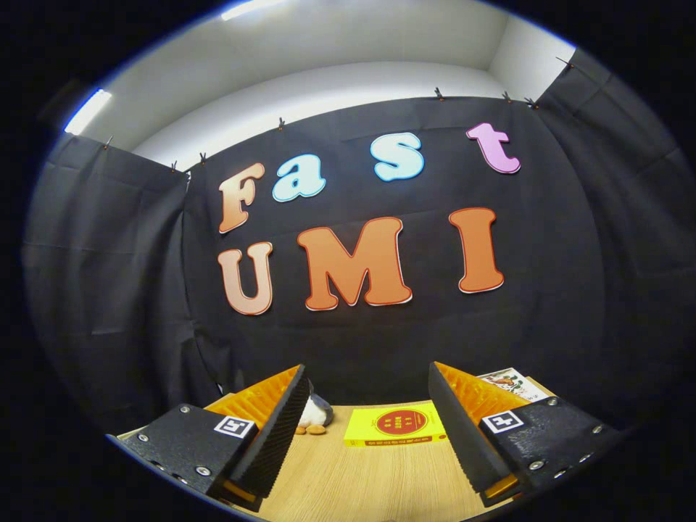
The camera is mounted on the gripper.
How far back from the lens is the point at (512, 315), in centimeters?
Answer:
Roughly 61.5 cm from the viewpoint.
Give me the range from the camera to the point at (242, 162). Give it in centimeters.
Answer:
Close to 101.7 cm.
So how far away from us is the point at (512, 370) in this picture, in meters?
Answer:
Maybe 0.475 m.
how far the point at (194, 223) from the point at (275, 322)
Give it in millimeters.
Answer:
Best guess: 757 mm.
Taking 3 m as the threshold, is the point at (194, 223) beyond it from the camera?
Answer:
No
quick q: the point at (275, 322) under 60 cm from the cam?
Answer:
No
